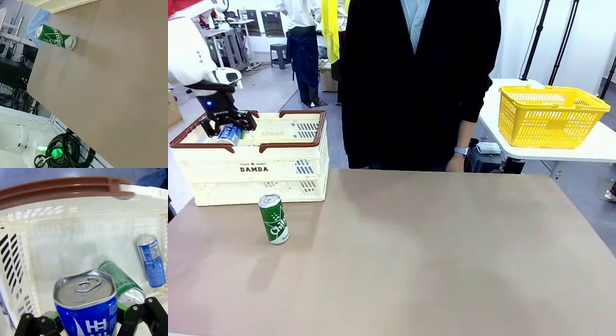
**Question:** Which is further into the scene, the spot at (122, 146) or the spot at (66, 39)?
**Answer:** The spot at (66, 39).

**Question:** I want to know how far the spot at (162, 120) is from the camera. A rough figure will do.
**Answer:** About 56 centimetres.

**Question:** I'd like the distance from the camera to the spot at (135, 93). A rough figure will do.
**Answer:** About 66 centimetres.

